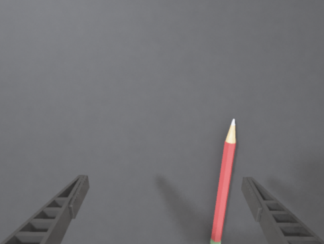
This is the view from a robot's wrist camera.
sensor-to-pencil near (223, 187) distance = 22.6 cm.
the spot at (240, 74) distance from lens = 20.7 cm.
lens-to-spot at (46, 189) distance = 23.4 cm.
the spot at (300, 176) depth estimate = 23.5 cm.
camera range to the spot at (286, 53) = 20.3 cm.
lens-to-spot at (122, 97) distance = 21.1 cm.
